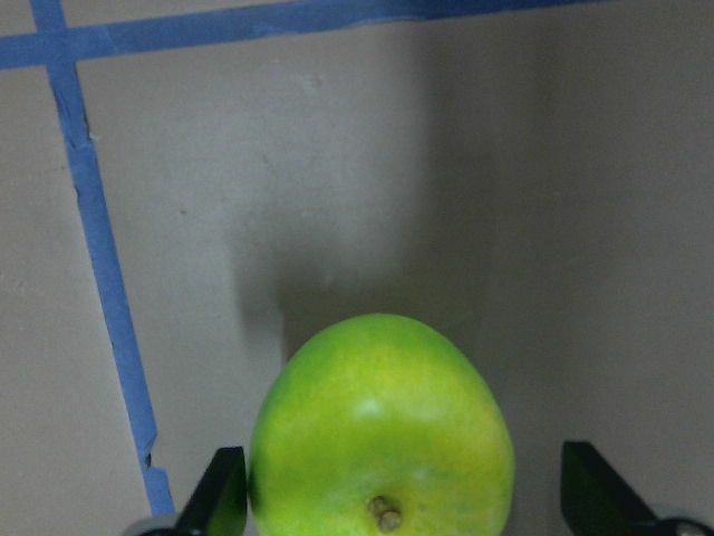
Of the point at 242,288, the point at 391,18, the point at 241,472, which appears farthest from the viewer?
the point at 242,288

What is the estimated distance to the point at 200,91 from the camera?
170 mm

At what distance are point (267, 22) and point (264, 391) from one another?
0.426ft

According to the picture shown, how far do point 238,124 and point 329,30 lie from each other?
1.66 inches

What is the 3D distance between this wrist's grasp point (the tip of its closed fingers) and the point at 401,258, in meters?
0.066

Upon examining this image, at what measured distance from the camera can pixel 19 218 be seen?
18.1 cm

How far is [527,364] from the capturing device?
0.195m

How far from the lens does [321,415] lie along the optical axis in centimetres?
13.5

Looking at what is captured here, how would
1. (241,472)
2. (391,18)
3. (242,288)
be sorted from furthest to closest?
(242,288) → (391,18) → (241,472)

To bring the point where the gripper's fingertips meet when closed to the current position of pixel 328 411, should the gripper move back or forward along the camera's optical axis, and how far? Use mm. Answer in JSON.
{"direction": "back", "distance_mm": 25}

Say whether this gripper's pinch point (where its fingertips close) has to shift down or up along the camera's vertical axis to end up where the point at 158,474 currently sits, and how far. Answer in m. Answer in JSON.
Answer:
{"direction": "down", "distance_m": 0.025}

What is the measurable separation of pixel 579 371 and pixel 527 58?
0.374 ft

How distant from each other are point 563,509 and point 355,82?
0.144m

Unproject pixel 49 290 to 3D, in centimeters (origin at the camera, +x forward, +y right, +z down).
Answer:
(18.8, -11.3, 0.8)

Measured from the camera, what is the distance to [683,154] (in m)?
0.175

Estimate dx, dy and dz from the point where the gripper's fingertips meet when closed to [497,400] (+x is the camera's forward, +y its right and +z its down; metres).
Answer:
(0.039, 0.040, -0.007)

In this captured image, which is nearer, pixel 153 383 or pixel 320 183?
pixel 320 183

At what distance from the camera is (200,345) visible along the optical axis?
0.634ft

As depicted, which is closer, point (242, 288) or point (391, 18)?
point (391, 18)

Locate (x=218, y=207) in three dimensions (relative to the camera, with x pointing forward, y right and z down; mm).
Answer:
(180, -49, -22)

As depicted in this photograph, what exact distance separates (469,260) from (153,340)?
12.0 centimetres

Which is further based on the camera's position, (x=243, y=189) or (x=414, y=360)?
(x=243, y=189)

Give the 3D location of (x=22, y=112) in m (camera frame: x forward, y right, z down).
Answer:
(0.171, -0.112, -0.052)

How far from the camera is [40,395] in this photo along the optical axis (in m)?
0.199

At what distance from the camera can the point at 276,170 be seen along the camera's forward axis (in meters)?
0.176

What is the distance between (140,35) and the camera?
0.543 ft

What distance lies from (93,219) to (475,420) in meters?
0.143
